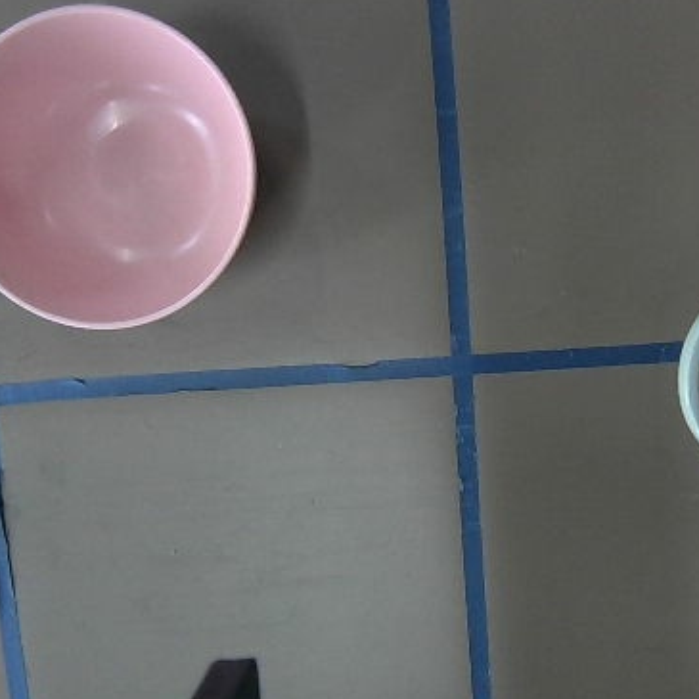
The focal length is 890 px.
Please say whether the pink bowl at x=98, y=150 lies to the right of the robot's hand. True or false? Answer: false
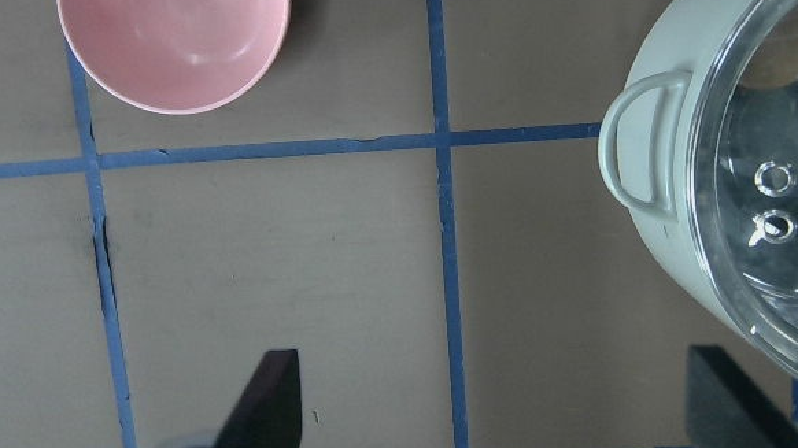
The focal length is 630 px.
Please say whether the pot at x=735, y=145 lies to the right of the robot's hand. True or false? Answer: true
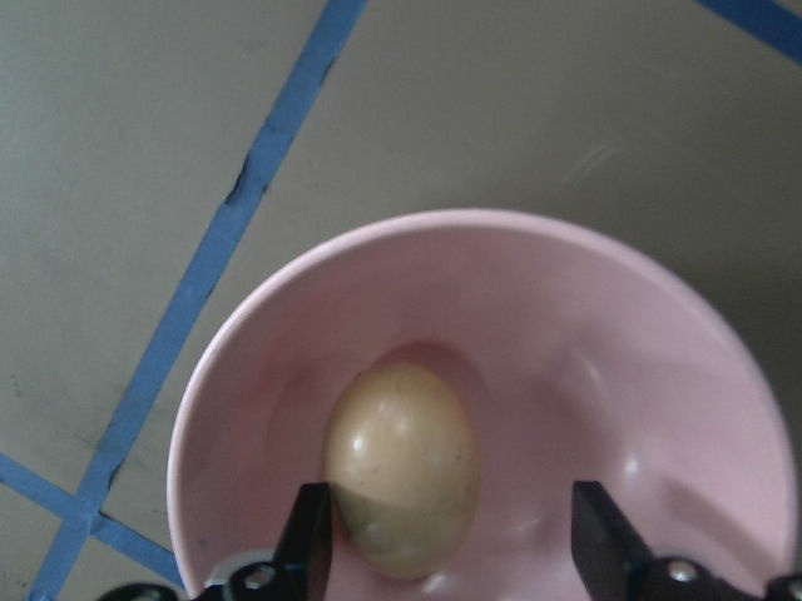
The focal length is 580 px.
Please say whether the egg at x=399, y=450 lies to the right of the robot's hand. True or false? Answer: false
